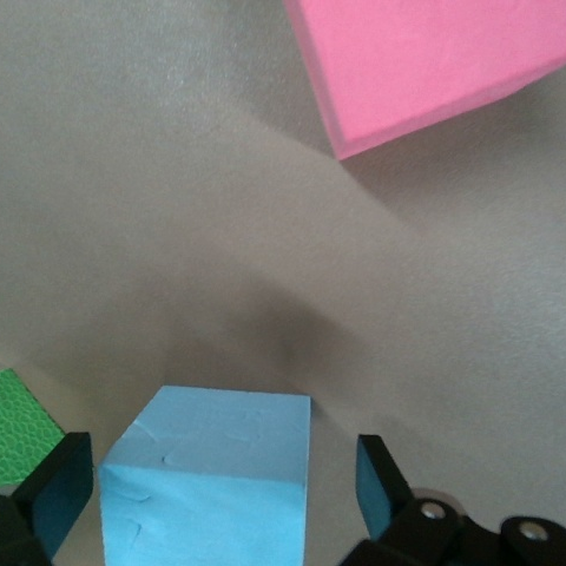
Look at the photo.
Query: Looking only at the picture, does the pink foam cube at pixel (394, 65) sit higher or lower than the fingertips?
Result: higher
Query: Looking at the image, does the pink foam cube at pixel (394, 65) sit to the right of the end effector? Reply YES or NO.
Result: YES
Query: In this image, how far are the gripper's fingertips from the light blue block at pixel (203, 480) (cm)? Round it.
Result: roughly 4 cm
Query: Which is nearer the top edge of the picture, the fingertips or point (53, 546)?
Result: the fingertips
